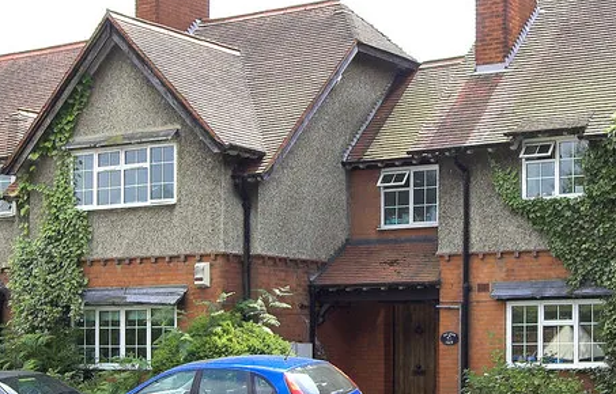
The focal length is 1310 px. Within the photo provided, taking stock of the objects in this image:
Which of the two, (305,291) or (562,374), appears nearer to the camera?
(562,374)

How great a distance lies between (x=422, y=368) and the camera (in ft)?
82.9

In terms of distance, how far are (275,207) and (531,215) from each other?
5.09 meters

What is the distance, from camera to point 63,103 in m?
25.8

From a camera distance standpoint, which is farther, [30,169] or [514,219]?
[30,169]

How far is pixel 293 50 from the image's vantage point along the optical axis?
27.2 m

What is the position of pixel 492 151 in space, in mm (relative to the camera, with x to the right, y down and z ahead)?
(3206, -790, 22529)

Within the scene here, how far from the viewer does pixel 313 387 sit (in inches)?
675

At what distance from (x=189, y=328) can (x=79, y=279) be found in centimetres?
369

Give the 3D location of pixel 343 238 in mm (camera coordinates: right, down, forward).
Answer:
(710, 829, 26151)

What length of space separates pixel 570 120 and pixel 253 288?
6616mm

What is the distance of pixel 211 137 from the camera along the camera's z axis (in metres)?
23.5

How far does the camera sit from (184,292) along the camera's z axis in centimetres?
2408

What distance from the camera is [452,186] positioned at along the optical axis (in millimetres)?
23244

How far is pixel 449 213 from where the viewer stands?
23.2m

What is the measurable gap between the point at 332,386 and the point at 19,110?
13926 millimetres

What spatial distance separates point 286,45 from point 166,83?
162 inches

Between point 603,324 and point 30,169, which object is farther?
point 30,169

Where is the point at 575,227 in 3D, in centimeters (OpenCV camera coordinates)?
(443, 51, 2141)

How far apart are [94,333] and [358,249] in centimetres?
537

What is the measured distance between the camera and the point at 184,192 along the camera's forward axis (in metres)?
24.3
